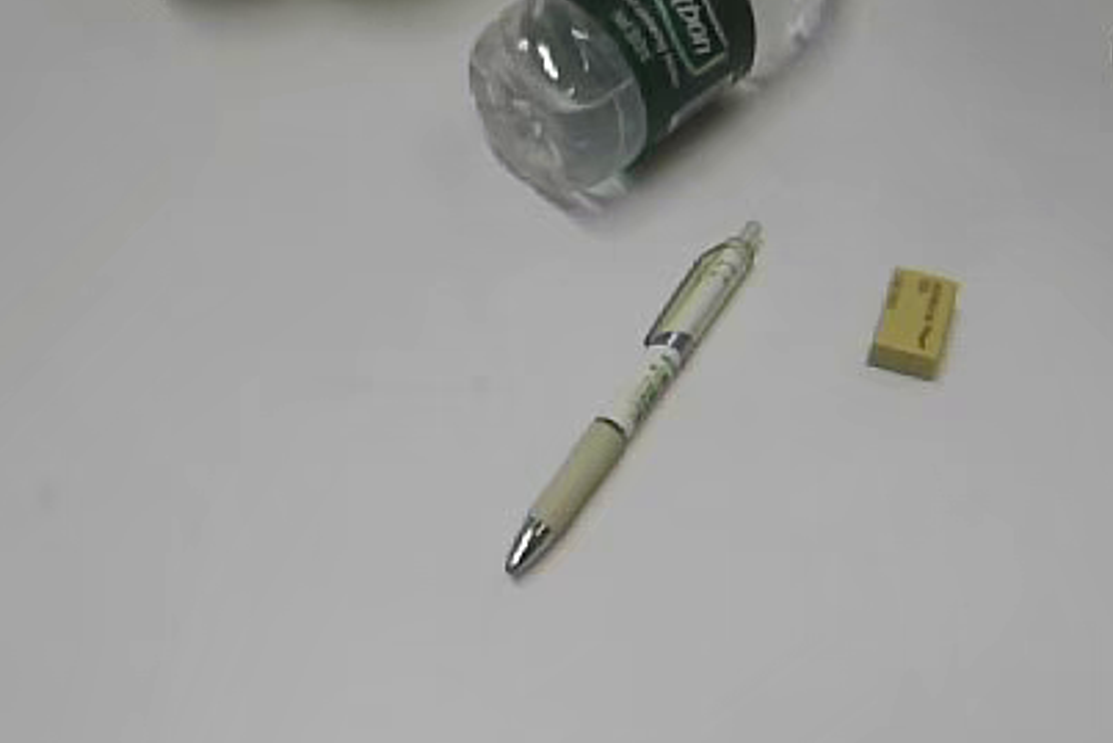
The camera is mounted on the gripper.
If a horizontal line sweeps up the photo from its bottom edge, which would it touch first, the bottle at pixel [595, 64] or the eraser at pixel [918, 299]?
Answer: the eraser
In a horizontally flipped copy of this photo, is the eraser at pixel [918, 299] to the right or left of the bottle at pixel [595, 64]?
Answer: left
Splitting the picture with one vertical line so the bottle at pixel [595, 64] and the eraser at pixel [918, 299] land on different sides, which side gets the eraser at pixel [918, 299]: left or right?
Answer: right
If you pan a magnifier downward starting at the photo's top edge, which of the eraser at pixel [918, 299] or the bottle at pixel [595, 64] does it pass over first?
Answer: the bottle
